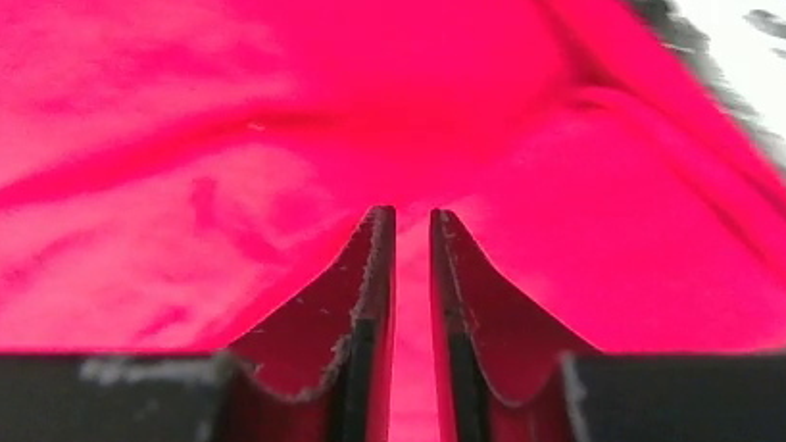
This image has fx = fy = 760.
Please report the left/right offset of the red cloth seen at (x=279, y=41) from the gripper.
left 1.3 inches
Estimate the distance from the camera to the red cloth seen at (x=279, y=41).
7.7 inches
